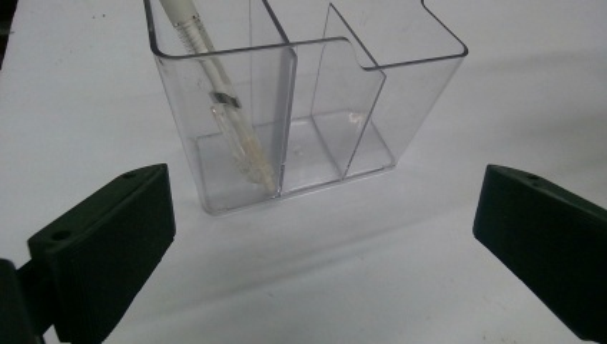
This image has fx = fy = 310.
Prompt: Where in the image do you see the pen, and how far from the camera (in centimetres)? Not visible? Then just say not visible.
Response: (x=222, y=101), 11 cm

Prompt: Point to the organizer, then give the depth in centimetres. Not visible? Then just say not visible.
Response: (x=308, y=108), 13 cm

